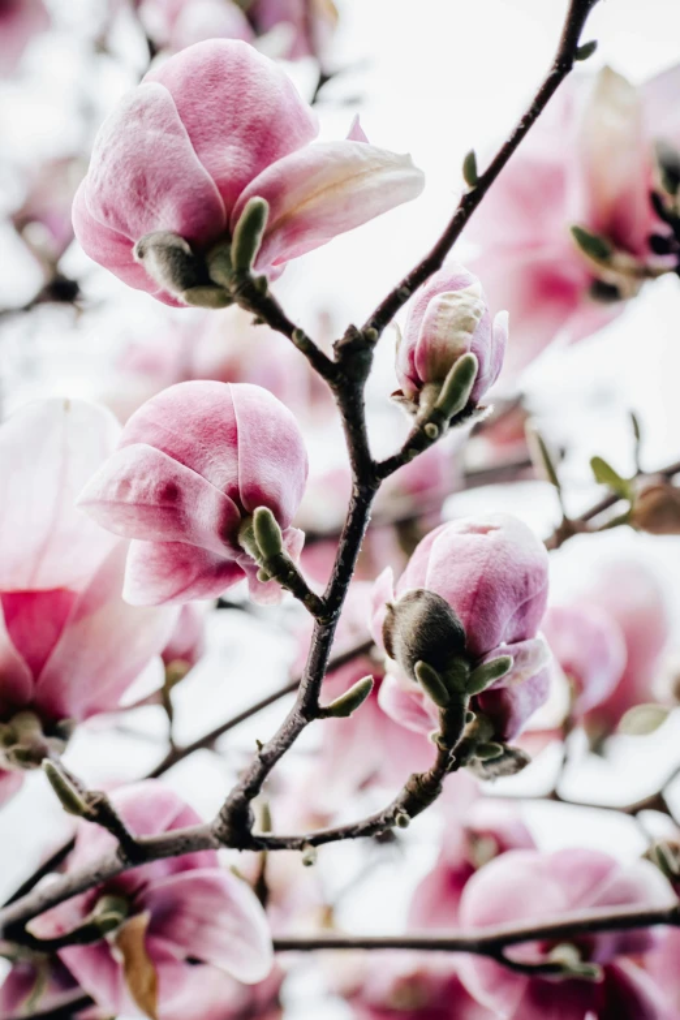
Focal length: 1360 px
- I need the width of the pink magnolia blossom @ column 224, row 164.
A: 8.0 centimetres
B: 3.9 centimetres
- A
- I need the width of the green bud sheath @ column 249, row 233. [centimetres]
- 0.7 centimetres
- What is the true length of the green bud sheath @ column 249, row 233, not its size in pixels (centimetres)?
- 1.8 centimetres
